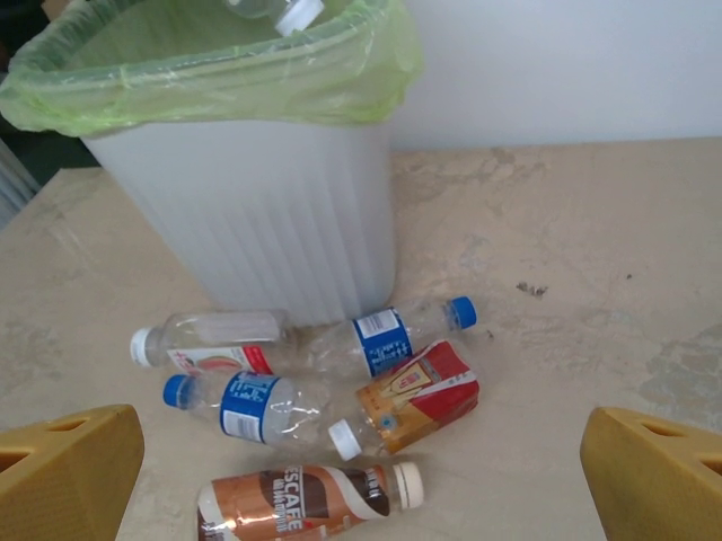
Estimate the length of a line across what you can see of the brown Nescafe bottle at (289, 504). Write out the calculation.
Actual span ≈ 16.1 cm
Edge pixels: (198, 508), (422, 499)
Span in pixels = √((422 − 198)² + (508 − 499)²) = 224 px
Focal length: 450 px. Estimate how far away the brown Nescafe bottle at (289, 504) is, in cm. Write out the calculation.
Distance = focal length × actual span / span in pixels = 450 × 16.1 / 224 = 32.3 cm
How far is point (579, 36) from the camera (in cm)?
53.3
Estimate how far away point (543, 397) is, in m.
0.39
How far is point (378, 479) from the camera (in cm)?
32.9
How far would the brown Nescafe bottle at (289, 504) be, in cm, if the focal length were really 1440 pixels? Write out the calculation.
Distance = focal length × actual span / span in pixels = 1440 × 16.1 / 224 = 103.5 cm
